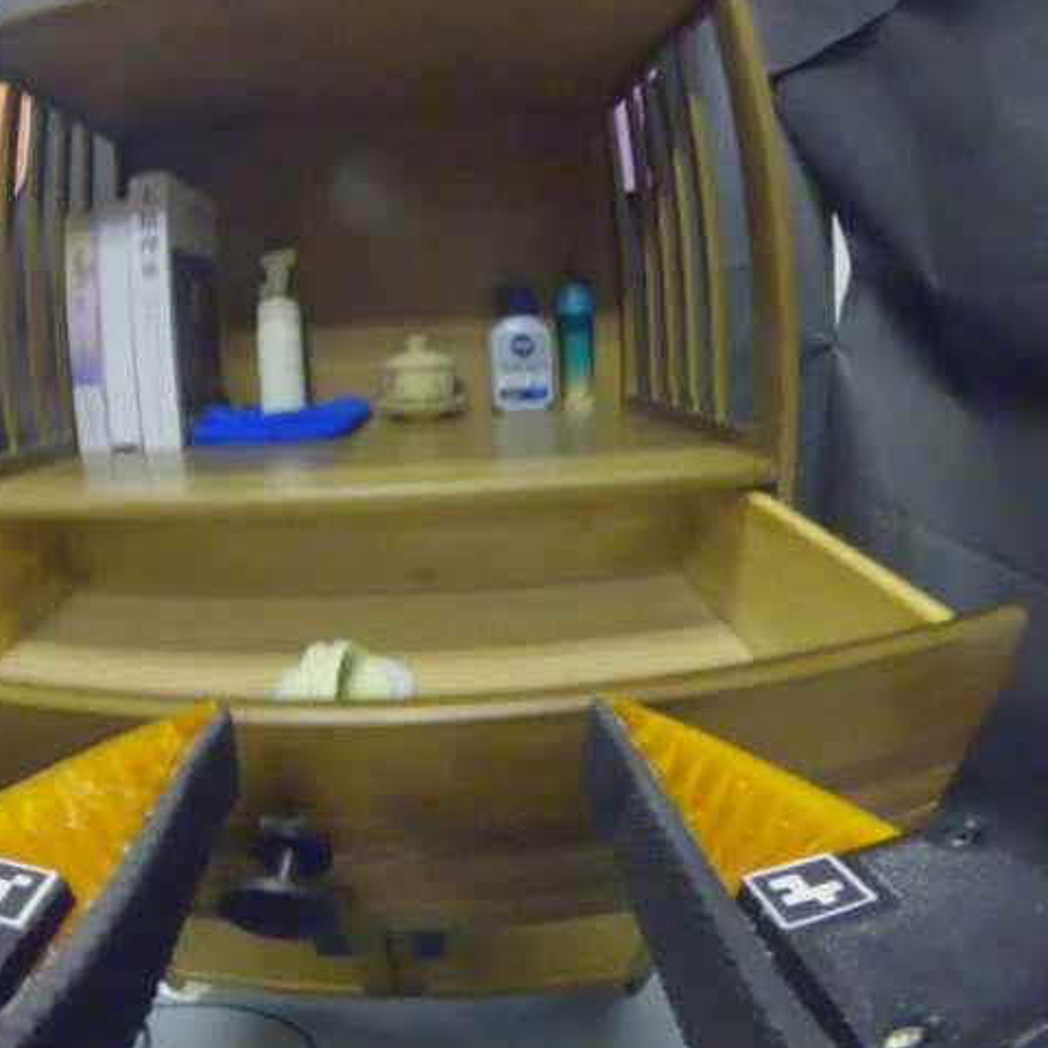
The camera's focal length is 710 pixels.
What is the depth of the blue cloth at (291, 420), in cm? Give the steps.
Physical size: about 16.0 cm
Opposite edges: (192, 429), (370, 414)
Size in the image = sqrt((370 - 192)^2 + (429 - 414)^2) = 179 px
Distance = focal length * physical size / size in the image = 710 * 16.0 / 179 = 63.5 cm
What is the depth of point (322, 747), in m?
0.168
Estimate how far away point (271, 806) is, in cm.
17.4
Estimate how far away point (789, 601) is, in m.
0.333
